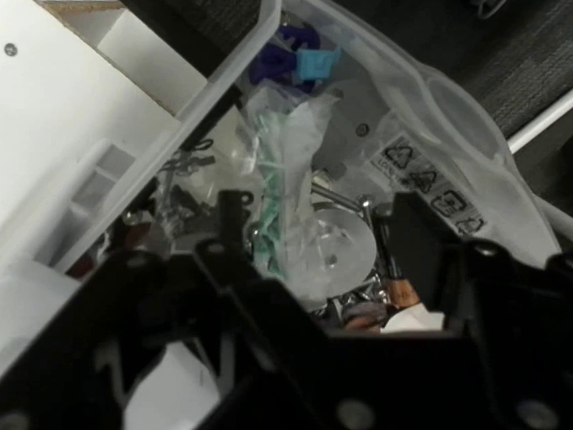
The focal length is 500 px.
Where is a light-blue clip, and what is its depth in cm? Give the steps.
Position in the image: (316, 63)
Endpoints: (297, 65), (333, 65)
Size in the image = 333 − 297 = 36 px
Physical size ≈ 1.4 cm
Distance from the camera = focal length × physical size ÷ size in the image = 500 × 1.4 ÷ 36 = 19.4 cm
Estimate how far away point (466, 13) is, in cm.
105.8
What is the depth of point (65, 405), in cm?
7.7
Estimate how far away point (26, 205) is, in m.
0.34
